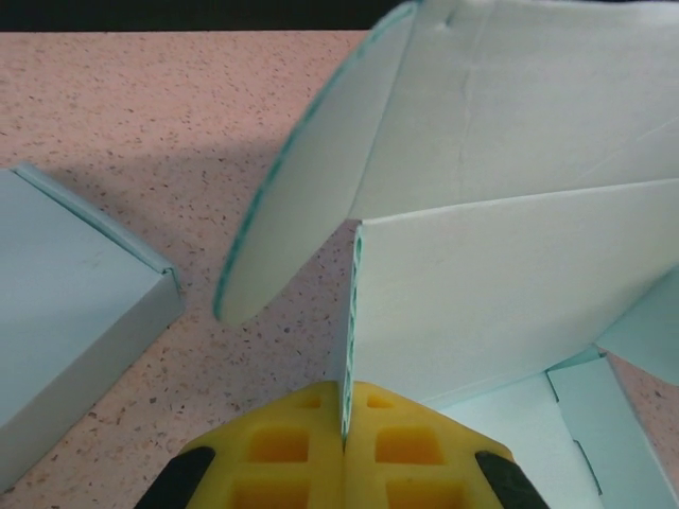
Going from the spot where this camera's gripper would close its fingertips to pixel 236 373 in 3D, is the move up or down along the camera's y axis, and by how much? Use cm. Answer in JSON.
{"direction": "down", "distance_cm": 2.7}

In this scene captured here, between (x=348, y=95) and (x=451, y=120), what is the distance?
0.019 m

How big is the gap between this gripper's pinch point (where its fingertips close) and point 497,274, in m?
0.050

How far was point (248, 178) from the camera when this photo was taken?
0.288m

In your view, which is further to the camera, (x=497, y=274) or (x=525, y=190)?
(x=497, y=274)

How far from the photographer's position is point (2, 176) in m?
0.199

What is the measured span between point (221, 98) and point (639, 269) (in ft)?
0.997

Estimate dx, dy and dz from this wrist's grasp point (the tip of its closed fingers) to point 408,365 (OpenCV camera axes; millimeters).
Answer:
(22, 2, 43)

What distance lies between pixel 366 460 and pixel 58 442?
182mm

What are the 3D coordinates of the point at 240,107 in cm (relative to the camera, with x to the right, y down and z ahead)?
(-7.9, -11.7, 32.8)

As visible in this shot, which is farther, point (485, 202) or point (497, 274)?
point (497, 274)

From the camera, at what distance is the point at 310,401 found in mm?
80

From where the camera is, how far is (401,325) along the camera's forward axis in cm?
10.8

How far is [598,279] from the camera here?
0.135 meters

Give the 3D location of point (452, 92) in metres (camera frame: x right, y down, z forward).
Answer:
(0.016, -0.022, 0.057)

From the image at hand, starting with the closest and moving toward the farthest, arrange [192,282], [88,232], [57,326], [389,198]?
1. [389,198]
2. [57,326]
3. [88,232]
4. [192,282]

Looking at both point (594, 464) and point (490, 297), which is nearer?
point (490, 297)

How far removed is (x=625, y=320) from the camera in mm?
175

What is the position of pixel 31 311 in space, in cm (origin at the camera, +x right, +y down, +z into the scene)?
(-12.6, 2.3, 16.7)

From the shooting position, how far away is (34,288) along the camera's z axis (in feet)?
0.566

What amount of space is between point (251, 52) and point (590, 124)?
1.194ft

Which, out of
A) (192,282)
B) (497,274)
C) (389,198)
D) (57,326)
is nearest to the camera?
(389,198)

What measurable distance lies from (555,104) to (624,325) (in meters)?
0.150

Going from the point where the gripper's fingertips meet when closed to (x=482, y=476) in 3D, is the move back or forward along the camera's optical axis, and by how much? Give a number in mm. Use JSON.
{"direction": "back", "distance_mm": 36}

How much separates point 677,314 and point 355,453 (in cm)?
15.8

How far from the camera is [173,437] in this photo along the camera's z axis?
0.189 m

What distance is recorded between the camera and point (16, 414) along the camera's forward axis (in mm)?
148
